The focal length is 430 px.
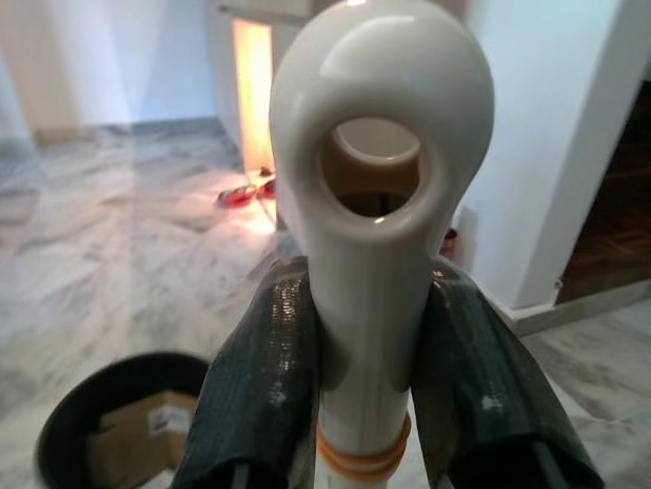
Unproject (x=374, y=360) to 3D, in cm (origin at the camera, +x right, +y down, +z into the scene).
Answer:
(0.9, 2.1, 7.6)

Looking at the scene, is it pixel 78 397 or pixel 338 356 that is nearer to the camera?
pixel 338 356

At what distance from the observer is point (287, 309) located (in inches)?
2.82

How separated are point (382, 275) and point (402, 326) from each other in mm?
13

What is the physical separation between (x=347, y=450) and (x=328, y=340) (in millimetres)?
38

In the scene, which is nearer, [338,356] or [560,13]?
[338,356]

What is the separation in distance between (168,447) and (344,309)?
929 mm

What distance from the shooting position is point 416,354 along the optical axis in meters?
0.083

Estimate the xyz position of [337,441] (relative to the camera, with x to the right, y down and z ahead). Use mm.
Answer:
(3, 44, 97)

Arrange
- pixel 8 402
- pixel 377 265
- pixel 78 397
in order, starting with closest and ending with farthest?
1. pixel 377 265
2. pixel 78 397
3. pixel 8 402

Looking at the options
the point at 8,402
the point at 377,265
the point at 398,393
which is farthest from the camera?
the point at 8,402

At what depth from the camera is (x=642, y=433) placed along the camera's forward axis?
938 mm

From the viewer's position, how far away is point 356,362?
7.7 centimetres

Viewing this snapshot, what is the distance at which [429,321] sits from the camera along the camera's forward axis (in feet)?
0.256

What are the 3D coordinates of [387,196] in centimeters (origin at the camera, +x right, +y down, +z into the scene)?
(1.0, -0.8, 7.0)

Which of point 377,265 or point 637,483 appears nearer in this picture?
point 377,265

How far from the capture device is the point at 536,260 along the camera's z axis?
1061 mm

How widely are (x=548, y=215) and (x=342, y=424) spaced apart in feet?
3.405

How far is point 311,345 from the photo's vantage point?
6.9 cm

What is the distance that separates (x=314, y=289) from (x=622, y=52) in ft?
3.350

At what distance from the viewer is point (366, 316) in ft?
0.226

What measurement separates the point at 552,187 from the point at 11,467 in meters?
1.292

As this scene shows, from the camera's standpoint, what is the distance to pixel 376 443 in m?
0.100
